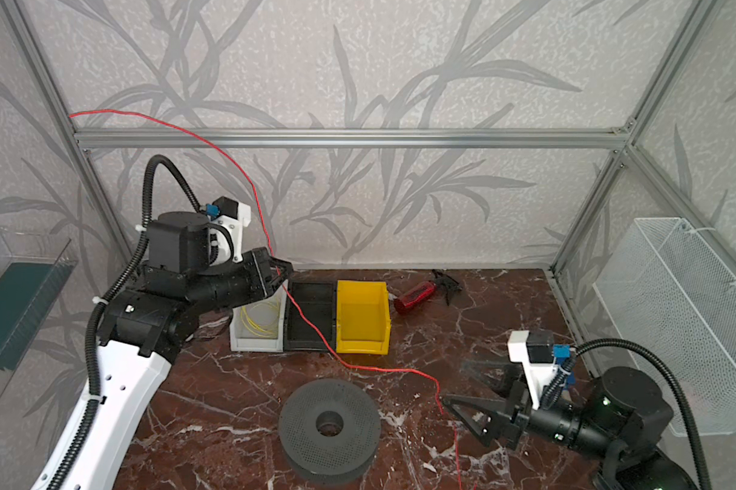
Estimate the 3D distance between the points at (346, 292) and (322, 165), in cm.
30.5
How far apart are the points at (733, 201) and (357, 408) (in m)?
0.748
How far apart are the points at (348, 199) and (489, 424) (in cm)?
71.5
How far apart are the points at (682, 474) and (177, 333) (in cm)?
56.2
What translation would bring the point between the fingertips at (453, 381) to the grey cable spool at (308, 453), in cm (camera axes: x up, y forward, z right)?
-17.3, 22.2, -20.8
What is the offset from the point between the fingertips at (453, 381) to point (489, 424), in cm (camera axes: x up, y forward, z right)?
-4.4, -6.2, 2.8
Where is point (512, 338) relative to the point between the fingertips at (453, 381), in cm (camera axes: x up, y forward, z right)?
6.5, -8.1, 4.8
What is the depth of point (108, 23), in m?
0.812
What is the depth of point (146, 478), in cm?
87.3
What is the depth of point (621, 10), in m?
0.806
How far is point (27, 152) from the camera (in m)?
0.853
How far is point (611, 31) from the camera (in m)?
0.833
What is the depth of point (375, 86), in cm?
90.7
